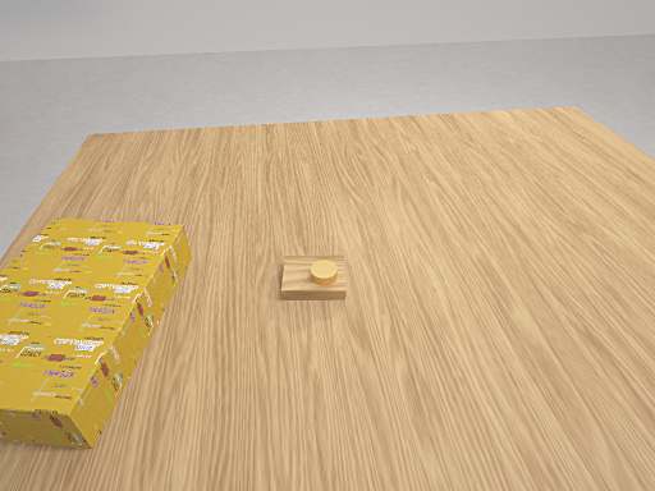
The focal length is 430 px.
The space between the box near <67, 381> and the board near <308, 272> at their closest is 0.108 m.
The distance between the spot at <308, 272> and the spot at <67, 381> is 0.231 m.
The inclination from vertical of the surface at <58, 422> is 0 degrees.
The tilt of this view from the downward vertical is 51 degrees.
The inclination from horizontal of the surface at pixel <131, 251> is 0 degrees.
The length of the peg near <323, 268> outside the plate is 0.011 m.
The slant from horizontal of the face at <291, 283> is 0 degrees.
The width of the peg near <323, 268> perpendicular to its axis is 0.028 m.
